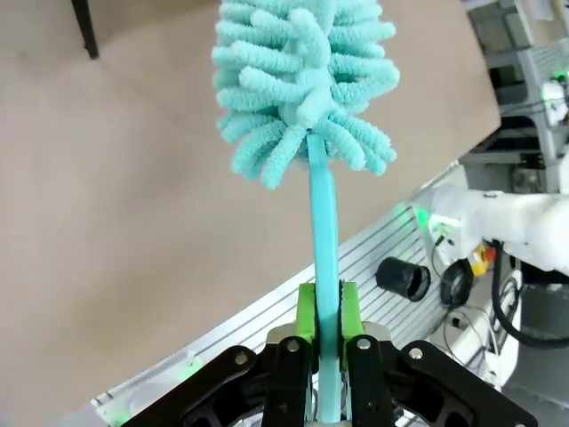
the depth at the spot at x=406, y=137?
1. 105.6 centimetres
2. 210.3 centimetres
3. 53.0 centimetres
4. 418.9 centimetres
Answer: 3.
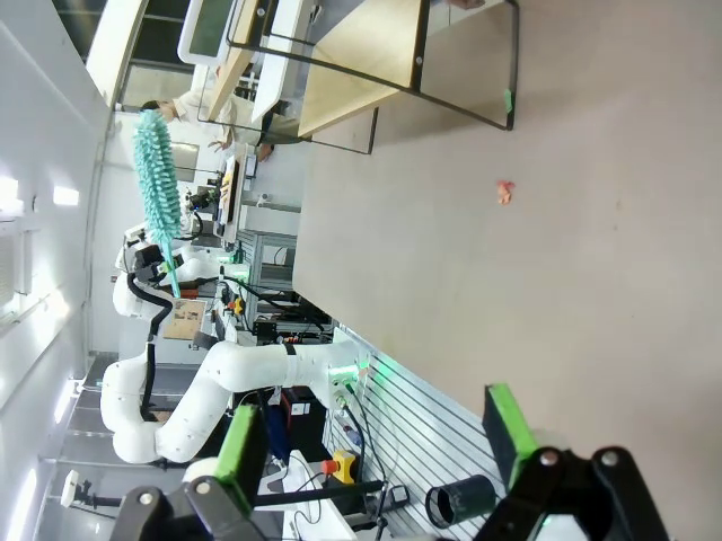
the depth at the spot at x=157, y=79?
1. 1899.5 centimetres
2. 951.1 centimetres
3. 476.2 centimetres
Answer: 3.
